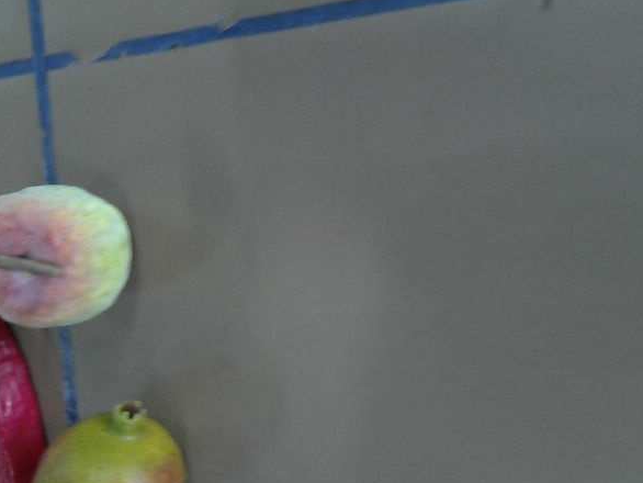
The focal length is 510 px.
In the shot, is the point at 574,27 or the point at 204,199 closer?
the point at 574,27

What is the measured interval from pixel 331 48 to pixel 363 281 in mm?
127

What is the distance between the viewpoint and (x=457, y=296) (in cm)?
26.4

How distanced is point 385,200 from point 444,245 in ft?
0.128

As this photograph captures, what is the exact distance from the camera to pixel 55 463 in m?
0.264

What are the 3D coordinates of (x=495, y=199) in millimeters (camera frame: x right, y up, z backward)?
(88, 21, -255)

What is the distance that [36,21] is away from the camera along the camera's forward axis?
1.073ft

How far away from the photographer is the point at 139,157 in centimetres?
31.2

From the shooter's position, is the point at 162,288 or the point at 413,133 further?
the point at 162,288

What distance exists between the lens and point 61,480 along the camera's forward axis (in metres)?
0.260

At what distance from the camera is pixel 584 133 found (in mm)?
241

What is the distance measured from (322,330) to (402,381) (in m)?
0.052

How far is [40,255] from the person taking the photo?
0.259 meters

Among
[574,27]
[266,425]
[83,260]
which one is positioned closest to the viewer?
[574,27]

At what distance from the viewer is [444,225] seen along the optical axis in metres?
0.263

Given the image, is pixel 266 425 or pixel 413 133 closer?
pixel 413 133

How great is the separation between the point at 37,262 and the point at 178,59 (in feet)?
0.454

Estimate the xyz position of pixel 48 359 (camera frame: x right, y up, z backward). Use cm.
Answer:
(-18.1, -7.9, -34.1)

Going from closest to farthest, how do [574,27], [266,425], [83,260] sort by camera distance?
[574,27]
[83,260]
[266,425]

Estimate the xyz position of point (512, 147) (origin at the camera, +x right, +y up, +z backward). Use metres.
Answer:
(0.095, 0.047, -0.251)

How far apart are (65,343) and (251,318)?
0.135 m

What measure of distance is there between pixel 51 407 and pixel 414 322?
251 millimetres

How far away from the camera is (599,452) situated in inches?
9.79
